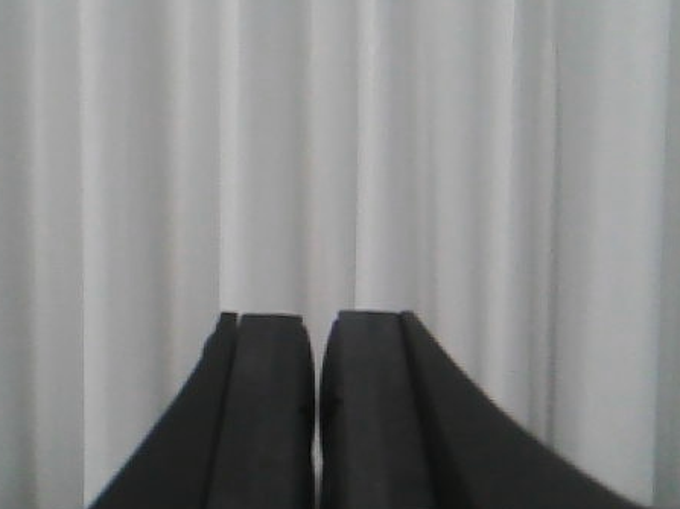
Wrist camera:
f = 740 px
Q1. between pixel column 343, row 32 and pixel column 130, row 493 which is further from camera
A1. pixel column 343, row 32

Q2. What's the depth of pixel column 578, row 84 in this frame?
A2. 72.4 centimetres

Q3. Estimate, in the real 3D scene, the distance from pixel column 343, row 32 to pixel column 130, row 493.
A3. 67.4 centimetres

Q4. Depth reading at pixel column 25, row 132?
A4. 71.4 centimetres

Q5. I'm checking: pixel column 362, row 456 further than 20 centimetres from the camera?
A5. nope

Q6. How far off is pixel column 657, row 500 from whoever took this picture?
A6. 78.7 centimetres

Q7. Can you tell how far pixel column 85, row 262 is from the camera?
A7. 71.9 centimetres

